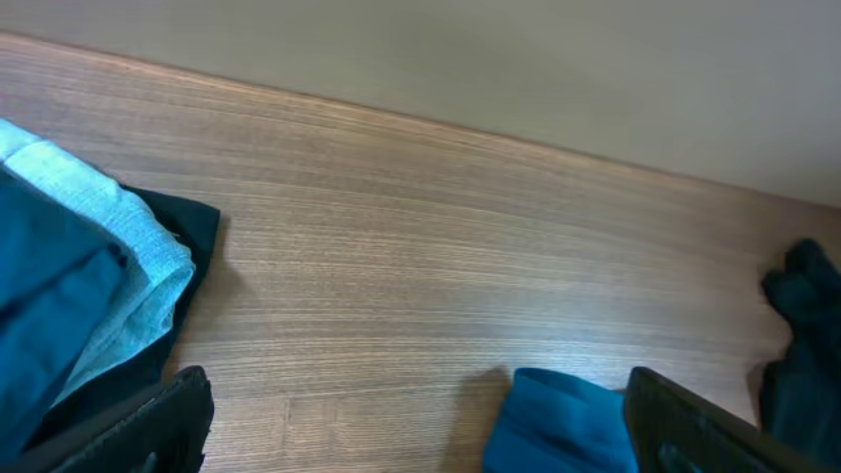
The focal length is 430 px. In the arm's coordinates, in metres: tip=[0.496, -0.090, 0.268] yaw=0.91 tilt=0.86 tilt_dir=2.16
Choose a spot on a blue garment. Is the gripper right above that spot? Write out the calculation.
Blue garment: pixel (559, 428)
Spot straight below the gripper: (299, 390)
Offset right in the image ≈ 0.220 m
Offset up in the image ≈ -0.029 m
Image right, in the arm's axes = (cos(yaw), sin(yaw)) = (cos(0.91), sin(0.91)) = (0.614, 0.790)
Image up, in the arm's axes = (-sin(yaw), cos(yaw)) = (-0.790, 0.614)
Move = offset right * image right + offset up * image up = 0.220 * (0.614, 0.790) + (-0.029) * (-0.790, 0.614) = (0.158, 0.156) m
Goal = tip + move = (0.496, -0.090) + (0.158, 0.156) = (0.654, 0.066) m
Distance to move = sqrt(0.158^2 + 0.156^2) = 0.222 m
Lined up (within 0.02 m)? 0.222 >= 0.02, so no
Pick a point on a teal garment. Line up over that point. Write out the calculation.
Teal garment: pixel (62, 263)
Spot straight below the gripper: (299, 390)
Offset right in the image ≈ -0.136 m
Offset up in the image ≈ 0.059 m
Image right, in the arm's axes = (cos(yaw), sin(yaw)) = (cos(0.91), sin(0.91)) = (0.614, 0.790)
Image up, in the arm's axes = (-sin(yaw), cos(yaw)) = (-0.790, 0.614)
Move = offset right * image right + offset up * image up = -0.136 * (0.614, 0.790) + 0.059 * (-0.790, 0.614) = (-0.130, -0.071) m
Goal = tip + move = (0.496, -0.090) + (-0.130, -0.071) = (0.366, -0.161) m
Distance to move = sqrt((-0.130)^2 + (-0.071)^2) = 0.148 m
Lined up before moving (within 0.02 m)? 0.148 >= 0.02, so no
